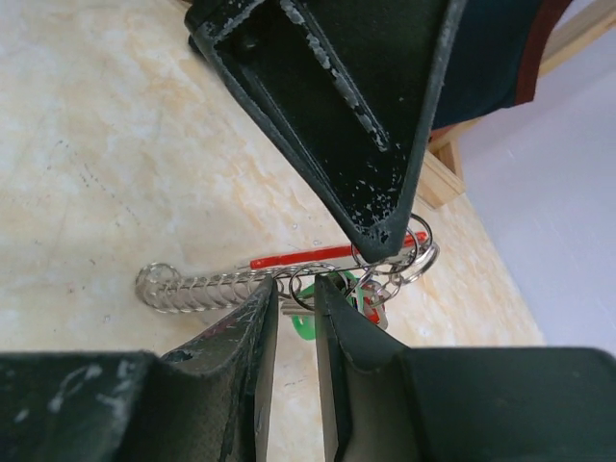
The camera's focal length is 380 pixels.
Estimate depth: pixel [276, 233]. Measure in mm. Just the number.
304
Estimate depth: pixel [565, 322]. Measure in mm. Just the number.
534
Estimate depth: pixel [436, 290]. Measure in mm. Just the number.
419
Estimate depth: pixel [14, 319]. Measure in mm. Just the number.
172
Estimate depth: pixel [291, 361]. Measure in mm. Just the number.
256
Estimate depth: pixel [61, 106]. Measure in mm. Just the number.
237
